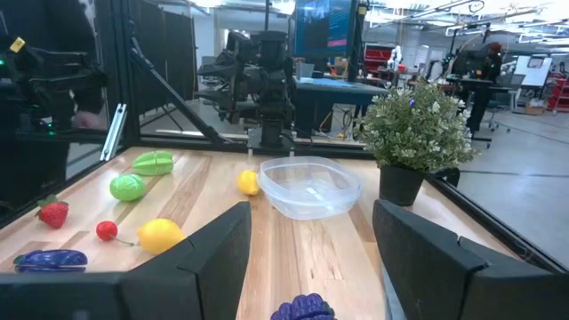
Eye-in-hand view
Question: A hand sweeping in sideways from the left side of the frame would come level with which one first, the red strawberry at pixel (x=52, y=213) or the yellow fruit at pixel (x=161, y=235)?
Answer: The red strawberry.

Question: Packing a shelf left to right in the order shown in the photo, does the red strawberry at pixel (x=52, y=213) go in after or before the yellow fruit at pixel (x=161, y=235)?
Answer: Before.

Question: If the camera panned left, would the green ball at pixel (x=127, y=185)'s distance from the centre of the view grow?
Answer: No.

